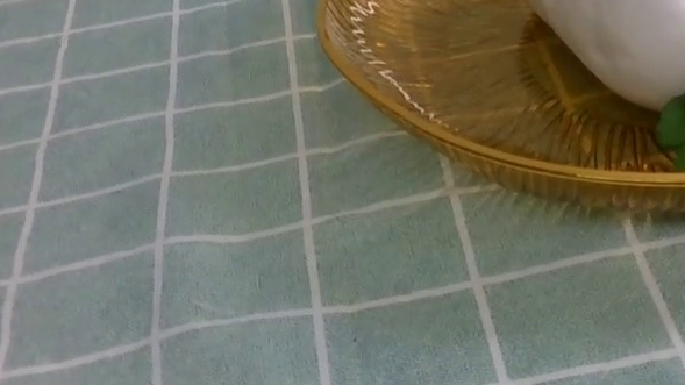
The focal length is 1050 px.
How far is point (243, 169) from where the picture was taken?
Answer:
36.7 centimetres
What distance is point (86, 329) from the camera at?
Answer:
31.8 centimetres
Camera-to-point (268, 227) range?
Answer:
34.0 centimetres
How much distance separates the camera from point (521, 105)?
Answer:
36.6 centimetres
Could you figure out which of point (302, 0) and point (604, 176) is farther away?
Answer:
point (302, 0)
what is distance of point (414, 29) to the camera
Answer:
40.6 centimetres
